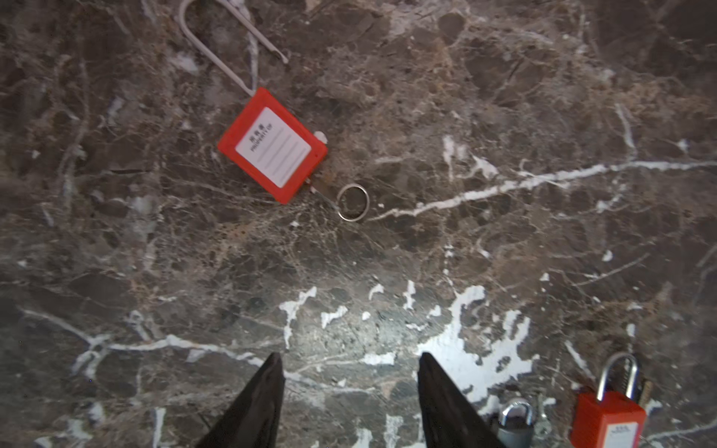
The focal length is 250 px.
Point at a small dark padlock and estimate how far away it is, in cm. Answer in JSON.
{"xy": [514, 430], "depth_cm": 19.6}
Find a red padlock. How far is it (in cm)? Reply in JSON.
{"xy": [608, 422], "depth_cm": 19.2}
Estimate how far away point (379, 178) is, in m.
0.163
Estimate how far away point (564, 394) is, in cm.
20.9
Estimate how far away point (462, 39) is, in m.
0.155
